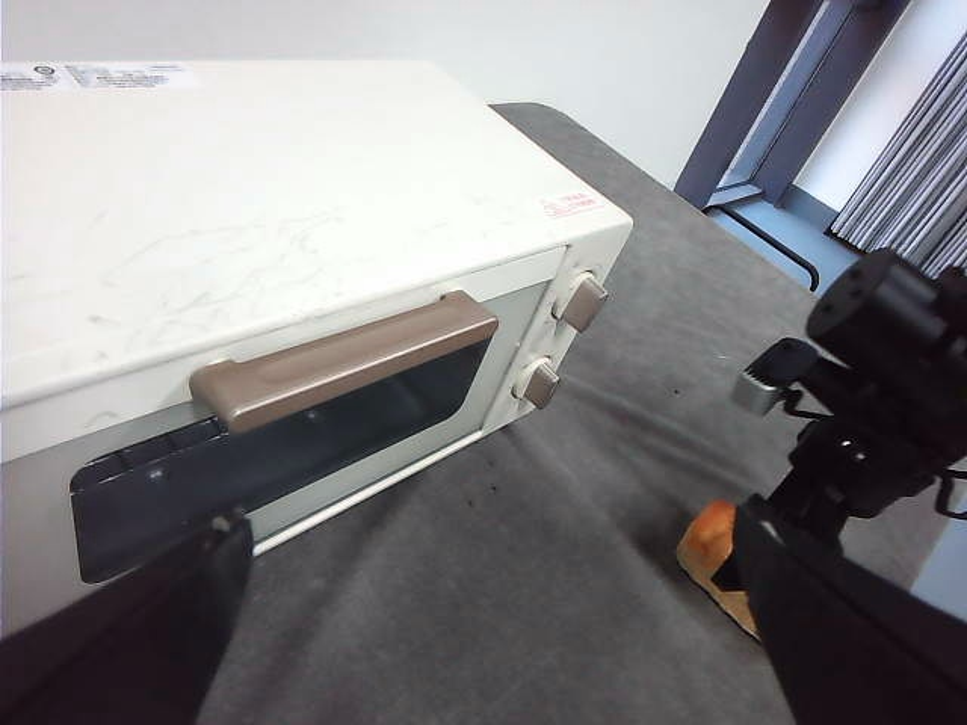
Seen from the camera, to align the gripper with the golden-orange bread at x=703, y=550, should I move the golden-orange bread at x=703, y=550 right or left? left
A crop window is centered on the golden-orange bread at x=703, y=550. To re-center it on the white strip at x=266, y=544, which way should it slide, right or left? left
